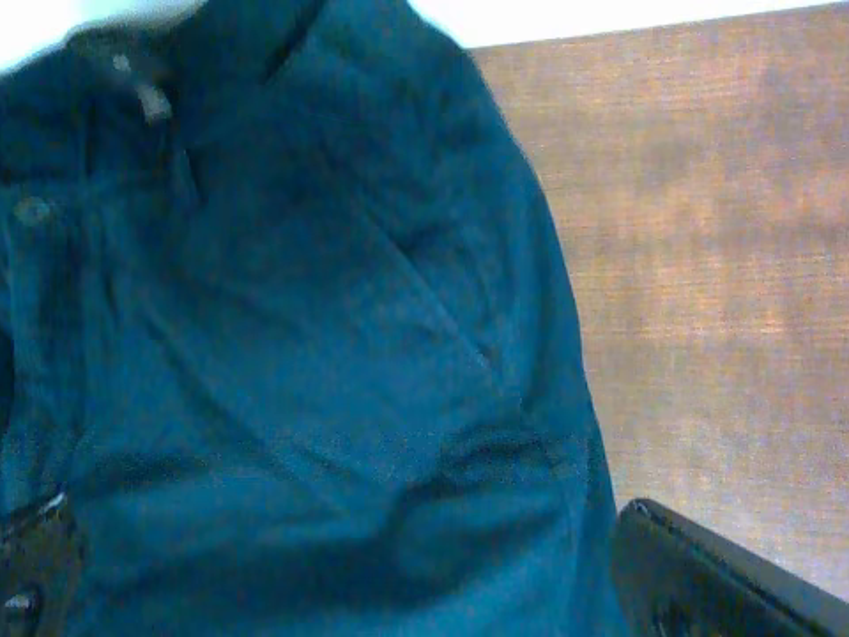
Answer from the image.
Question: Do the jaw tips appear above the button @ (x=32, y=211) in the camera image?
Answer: no

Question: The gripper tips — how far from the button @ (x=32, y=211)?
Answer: 29.6 centimeters

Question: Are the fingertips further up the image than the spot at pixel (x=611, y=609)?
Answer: yes

